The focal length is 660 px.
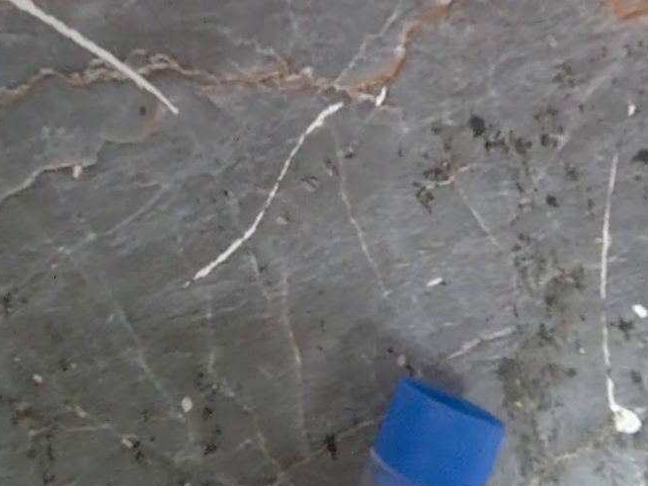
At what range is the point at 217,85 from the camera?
0.10 m

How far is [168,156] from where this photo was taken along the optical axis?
0.326ft

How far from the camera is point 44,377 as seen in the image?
0.322 feet

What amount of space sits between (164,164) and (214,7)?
0.92 inches

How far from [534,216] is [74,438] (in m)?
0.07

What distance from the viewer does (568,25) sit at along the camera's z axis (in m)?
0.10

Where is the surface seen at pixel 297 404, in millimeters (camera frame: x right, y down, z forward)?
(-4, 22, 98)

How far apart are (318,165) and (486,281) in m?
0.03

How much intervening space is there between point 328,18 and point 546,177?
0.04 meters

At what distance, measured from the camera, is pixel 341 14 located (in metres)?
0.10

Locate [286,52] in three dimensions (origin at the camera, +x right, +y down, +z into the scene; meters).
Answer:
(-0.005, -0.027, 0.100)

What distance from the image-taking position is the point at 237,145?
0.10 meters

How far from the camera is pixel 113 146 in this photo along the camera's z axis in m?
0.10

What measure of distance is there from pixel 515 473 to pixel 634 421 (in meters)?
0.02

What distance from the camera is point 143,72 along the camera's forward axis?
0.328ft

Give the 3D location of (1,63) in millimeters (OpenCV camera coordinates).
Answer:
(-48, -25, 100)

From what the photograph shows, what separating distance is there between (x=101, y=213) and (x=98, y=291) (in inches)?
0.42

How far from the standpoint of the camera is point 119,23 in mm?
100
